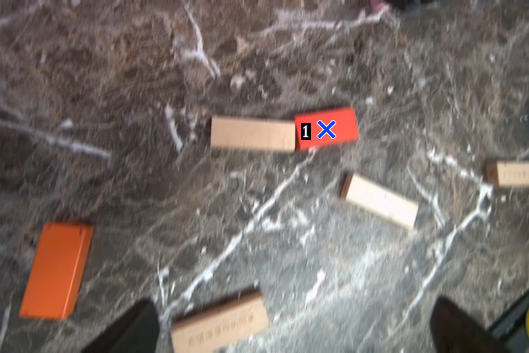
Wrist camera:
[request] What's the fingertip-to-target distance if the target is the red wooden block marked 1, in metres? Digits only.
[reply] 0.188
